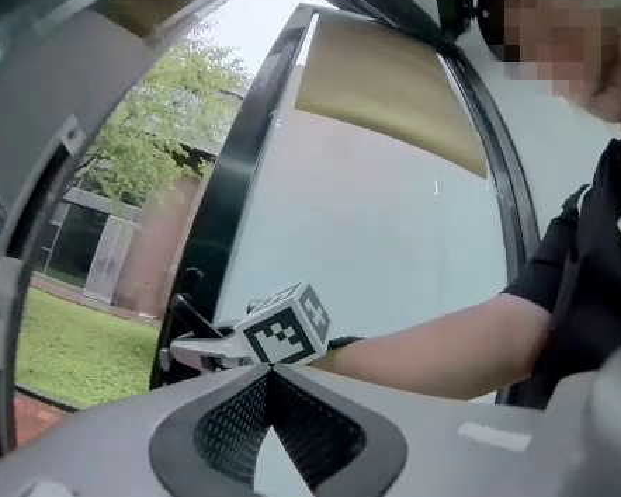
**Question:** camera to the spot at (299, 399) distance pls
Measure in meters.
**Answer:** 0.081 meters.

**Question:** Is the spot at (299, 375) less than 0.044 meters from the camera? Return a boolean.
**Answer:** False

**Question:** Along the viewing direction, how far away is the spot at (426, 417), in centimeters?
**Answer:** 6.0 centimeters.

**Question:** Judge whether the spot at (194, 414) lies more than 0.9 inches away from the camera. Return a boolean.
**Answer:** True

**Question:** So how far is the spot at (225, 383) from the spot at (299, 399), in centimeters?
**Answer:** 3.4 centimeters.

